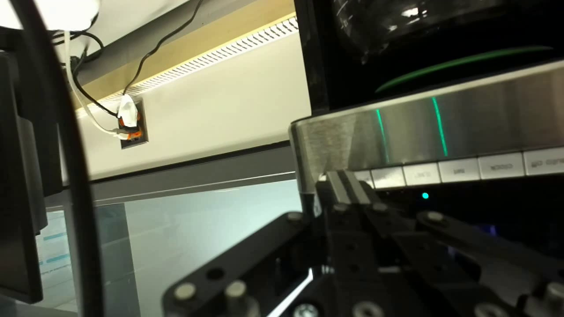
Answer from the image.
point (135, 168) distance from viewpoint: 0.905 meters
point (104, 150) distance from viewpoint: 0.970 meters
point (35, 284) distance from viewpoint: 0.429 meters
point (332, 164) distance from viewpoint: 0.188 meters
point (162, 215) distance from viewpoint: 1.011 meters
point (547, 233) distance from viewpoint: 0.140 meters
